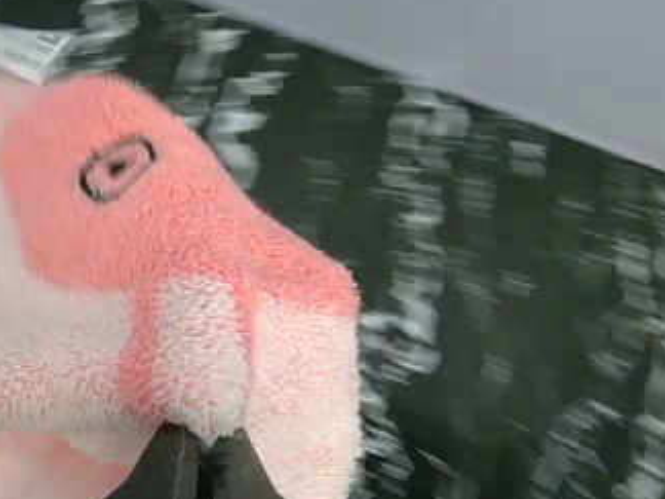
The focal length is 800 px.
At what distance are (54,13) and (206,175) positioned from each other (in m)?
0.419

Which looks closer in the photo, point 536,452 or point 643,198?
point 536,452

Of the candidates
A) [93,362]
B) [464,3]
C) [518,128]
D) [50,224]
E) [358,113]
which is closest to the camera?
[93,362]

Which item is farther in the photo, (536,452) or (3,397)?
(536,452)

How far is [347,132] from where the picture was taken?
1.907 feet

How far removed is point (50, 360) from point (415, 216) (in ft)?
1.477

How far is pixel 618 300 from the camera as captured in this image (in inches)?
24.23

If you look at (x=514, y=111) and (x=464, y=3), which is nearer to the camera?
(x=464, y=3)

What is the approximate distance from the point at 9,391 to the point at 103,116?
0.222 feet

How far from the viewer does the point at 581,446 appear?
22.17 inches

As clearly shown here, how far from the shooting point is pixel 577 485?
551mm

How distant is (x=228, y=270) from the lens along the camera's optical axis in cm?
15.1

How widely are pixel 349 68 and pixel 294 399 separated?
1.539 feet

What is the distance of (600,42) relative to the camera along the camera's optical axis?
556 millimetres

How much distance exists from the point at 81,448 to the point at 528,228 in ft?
1.643

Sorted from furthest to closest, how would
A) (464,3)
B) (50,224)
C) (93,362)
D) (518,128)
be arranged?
1. (518,128)
2. (464,3)
3. (50,224)
4. (93,362)

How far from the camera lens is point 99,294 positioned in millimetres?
150

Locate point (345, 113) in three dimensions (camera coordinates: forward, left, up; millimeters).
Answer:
(586, -7, 94)

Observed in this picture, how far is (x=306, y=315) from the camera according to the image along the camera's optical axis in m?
0.167

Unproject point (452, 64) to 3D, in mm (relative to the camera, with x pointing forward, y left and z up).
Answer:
(600, -82, 129)

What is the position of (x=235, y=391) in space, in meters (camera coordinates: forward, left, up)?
(0.136, 0.017, -0.024)

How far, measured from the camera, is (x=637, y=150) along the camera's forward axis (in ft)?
2.152

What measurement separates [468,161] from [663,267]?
172mm
